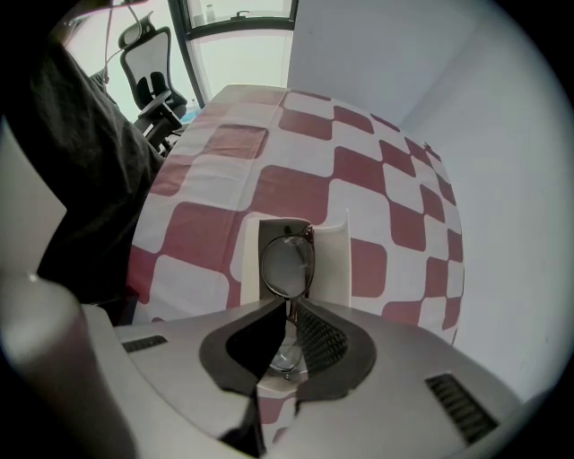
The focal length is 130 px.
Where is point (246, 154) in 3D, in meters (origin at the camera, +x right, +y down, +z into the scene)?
(-0.055, -0.098, 0.159)

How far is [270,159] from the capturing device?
0.529 feet

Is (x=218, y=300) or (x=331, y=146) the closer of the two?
(x=218, y=300)

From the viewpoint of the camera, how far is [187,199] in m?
0.138

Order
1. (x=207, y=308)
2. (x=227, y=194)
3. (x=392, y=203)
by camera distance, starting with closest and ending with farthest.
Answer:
(x=207, y=308)
(x=227, y=194)
(x=392, y=203)

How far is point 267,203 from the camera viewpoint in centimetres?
14.7

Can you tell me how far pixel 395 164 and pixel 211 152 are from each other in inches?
11.78

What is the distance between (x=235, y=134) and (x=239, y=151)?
0.038 m

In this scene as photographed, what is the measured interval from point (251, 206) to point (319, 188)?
0.083 m

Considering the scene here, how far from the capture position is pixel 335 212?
0.153m

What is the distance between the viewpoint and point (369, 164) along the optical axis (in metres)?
0.180

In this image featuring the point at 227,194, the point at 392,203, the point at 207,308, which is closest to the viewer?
the point at 207,308

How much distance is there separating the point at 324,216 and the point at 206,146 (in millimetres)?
188

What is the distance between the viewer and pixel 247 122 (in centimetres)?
17.5

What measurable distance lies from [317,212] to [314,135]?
0.420 feet

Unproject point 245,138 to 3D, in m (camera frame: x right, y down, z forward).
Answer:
(-0.061, -0.130, 0.166)

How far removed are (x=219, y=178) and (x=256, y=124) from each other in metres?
0.111

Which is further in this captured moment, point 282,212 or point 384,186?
point 384,186

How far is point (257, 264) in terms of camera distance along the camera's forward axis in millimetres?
122

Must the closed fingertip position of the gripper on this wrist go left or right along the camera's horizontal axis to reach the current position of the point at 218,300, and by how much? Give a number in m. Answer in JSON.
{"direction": "left", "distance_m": 0.064}

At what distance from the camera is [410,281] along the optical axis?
0.471ft

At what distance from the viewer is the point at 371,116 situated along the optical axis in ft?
0.727

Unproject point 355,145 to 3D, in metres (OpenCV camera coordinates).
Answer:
(0.109, -0.137, 0.186)

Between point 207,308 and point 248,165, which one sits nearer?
point 207,308

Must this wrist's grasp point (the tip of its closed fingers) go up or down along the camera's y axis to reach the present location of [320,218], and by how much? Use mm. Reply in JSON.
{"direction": "up", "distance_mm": 66}

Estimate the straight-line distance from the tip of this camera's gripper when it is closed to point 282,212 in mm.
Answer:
82

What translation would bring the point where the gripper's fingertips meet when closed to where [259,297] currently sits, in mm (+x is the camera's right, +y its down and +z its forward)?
(-20, 9, 9)
